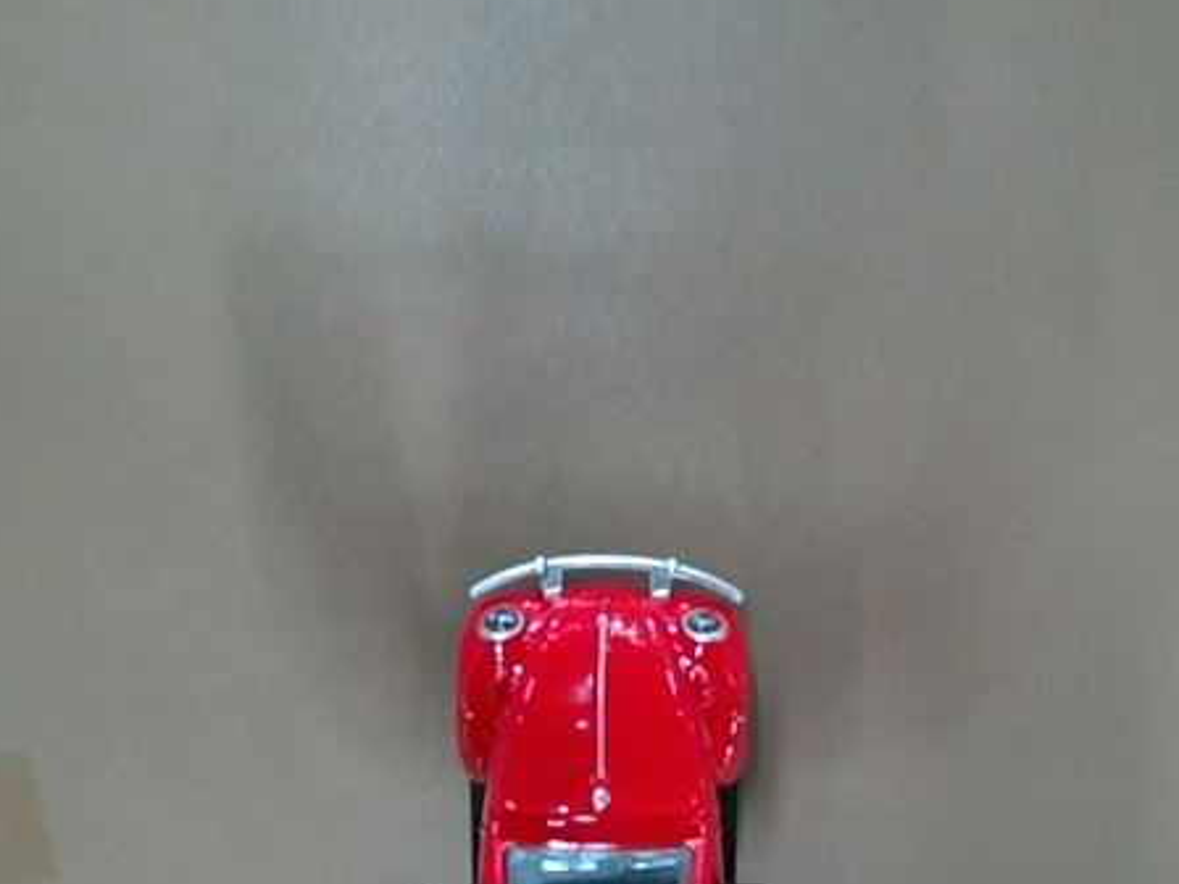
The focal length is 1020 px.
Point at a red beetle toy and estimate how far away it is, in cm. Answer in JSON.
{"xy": [603, 690], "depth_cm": 13.9}
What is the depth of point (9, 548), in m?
0.167
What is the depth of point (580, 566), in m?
0.164
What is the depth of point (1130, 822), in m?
0.176
